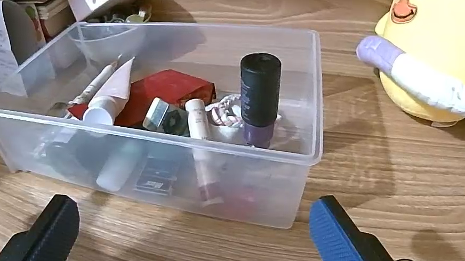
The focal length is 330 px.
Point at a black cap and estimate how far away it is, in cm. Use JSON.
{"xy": [258, 70], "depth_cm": 19.6}
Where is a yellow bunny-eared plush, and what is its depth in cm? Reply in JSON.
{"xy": [451, 16], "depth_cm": 18.7}
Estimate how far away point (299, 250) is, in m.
0.192
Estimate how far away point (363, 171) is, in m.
0.235
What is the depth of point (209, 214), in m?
0.221
